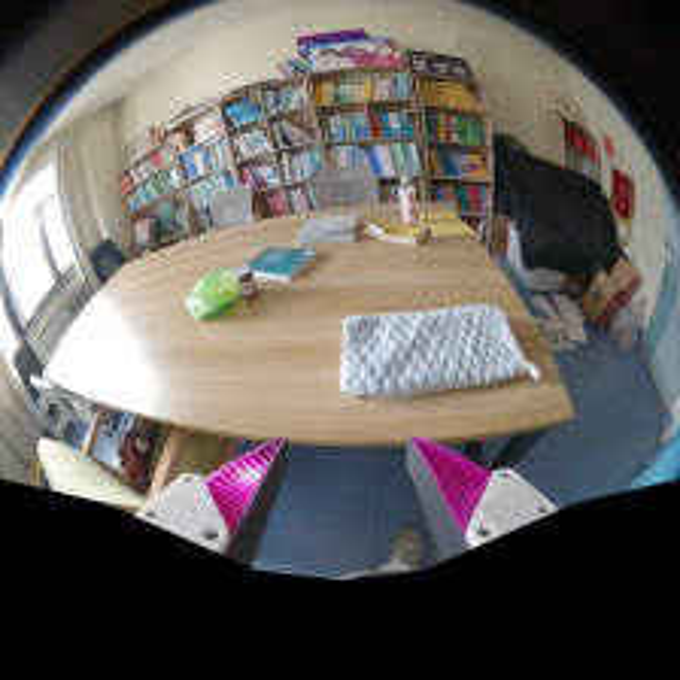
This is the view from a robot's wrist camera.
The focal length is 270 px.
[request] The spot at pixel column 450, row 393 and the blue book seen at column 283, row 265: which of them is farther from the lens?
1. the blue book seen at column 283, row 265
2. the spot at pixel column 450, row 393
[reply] 1
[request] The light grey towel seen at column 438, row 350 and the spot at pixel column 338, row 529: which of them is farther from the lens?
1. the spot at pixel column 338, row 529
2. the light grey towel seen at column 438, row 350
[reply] 1
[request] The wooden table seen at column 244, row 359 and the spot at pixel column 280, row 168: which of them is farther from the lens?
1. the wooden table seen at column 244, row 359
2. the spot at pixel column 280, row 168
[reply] 2
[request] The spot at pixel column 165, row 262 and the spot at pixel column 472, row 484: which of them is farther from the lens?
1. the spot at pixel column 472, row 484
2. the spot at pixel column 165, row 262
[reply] 2
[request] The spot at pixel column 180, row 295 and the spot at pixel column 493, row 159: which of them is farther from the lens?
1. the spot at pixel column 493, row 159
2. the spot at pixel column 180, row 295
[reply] 1
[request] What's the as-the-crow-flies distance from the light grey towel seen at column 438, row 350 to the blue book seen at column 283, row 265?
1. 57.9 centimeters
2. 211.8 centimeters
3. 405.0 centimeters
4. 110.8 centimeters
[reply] 1
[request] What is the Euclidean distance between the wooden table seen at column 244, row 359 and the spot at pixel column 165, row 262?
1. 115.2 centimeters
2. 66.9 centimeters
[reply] 1
